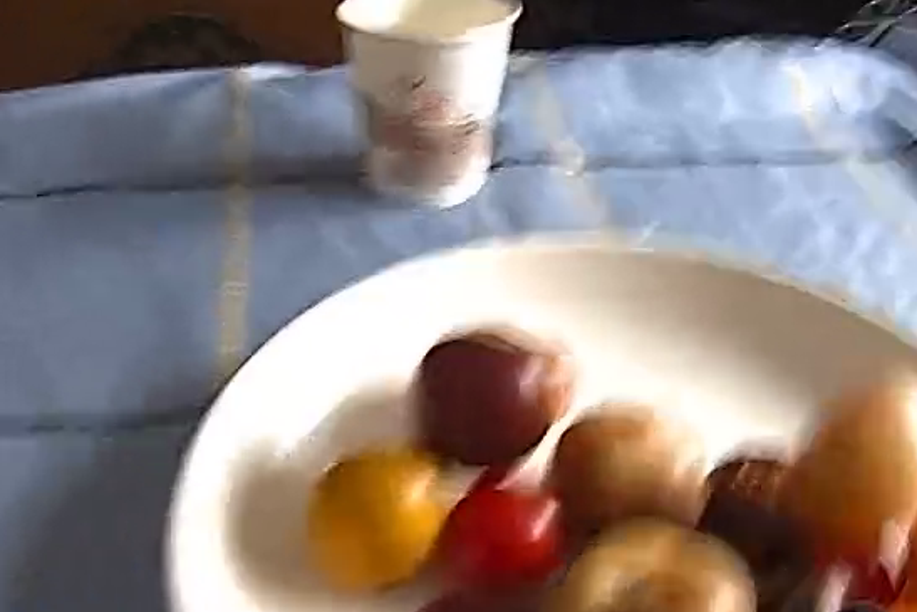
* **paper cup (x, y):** x=426, y=89
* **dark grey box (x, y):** not found
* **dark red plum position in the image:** x=493, y=391
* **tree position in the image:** not visible
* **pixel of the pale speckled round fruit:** x=870, y=446
